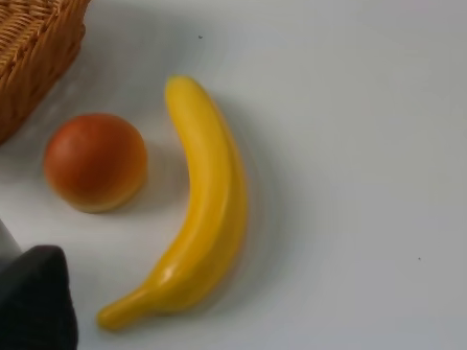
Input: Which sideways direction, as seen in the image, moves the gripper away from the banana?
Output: Right
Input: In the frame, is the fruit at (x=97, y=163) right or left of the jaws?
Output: Left
